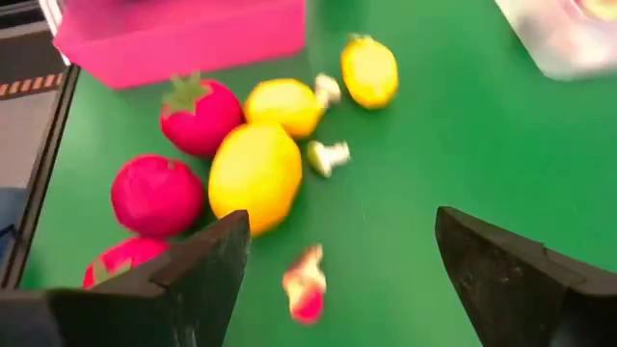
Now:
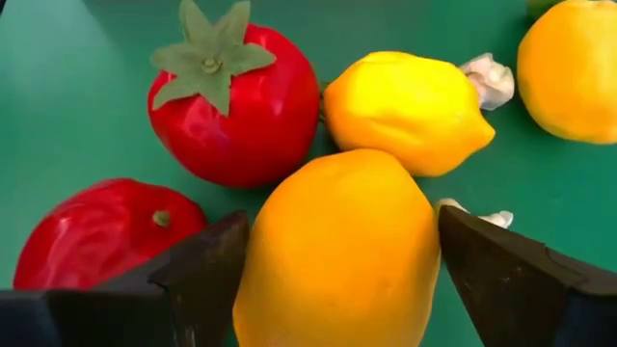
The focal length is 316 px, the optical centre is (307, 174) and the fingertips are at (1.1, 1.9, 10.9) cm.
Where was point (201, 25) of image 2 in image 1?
[180, 84]
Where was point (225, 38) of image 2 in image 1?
[190, 87]
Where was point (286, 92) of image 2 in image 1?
[220, 103]
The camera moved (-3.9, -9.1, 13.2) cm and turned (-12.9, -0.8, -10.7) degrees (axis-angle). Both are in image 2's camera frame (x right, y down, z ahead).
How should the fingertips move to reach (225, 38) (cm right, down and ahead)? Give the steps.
Match in image 1: (190, 87)
Lens distortion: too large to triangulate
Estimated depth ≈ 11.0 cm
Right of the camera = (x - centre x) · depth / focal length = (225 - 307) · 11.0 / 316 = -2.9 cm
Down from the camera = (y - centre y) · depth / focal length = (38 - 174) · 11.0 / 316 = -4.7 cm
Offset = (right, down, depth) - fingertips = (-2.9, -4.7, 11.0) - (1.1, 1.9, 10.9) = (-4.0, -6.6, 0.1) cm
Would the fingertips close on that exact spot? no
